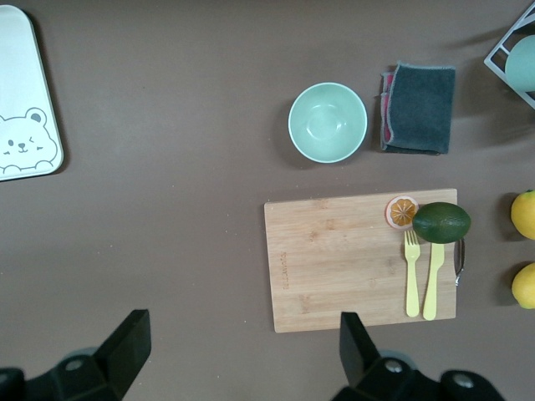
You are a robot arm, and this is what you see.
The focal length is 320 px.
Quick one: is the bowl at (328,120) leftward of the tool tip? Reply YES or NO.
NO
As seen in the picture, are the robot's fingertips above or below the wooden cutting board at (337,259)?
below
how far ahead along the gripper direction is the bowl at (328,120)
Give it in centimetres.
37.9 cm
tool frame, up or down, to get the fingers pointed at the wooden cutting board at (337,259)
down
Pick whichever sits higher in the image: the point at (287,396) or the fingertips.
the fingertips
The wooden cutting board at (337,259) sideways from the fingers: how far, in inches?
5.2 in right
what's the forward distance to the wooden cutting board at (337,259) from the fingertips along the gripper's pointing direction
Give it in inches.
15.3 in
